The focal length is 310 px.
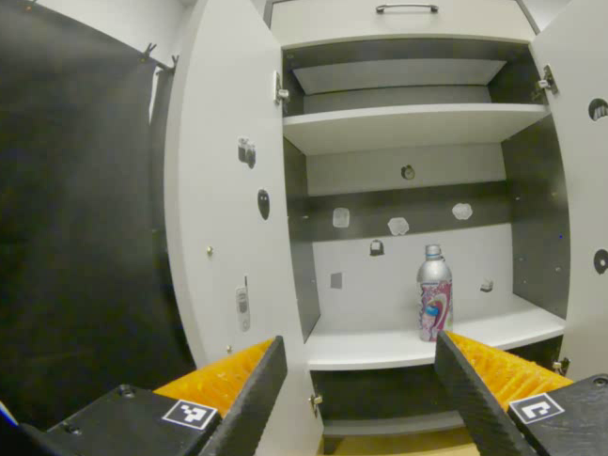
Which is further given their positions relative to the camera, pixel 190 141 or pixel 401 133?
pixel 401 133

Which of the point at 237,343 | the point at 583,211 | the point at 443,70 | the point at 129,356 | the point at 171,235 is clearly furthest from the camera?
the point at 129,356

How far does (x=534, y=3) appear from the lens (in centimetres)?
84.7

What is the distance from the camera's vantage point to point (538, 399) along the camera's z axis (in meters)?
0.06

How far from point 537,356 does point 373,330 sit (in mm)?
367

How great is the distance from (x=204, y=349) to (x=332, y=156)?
1.859 ft

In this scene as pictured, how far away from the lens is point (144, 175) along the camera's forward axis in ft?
3.06

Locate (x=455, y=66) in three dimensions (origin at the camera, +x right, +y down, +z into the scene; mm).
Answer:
(294, -375, 470)

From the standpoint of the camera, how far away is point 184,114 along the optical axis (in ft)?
0.63

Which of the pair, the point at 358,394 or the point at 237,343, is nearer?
the point at 237,343

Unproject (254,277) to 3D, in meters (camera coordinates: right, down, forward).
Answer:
(-0.052, 0.058, 0.301)

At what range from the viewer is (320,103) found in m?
0.65

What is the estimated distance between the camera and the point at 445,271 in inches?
17.51

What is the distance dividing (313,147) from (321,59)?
0.20 metres

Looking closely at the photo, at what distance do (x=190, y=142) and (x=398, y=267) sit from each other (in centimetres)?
56.2

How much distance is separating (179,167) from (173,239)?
2.12 inches

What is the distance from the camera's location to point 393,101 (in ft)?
2.02

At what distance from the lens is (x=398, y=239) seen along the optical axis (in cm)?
64.4

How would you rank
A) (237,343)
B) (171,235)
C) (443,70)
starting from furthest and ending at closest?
(443,70), (237,343), (171,235)

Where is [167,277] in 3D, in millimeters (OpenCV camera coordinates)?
(-494, 206, 990)

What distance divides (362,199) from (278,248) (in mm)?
333

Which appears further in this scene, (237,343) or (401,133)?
(401,133)

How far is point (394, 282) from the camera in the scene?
652mm
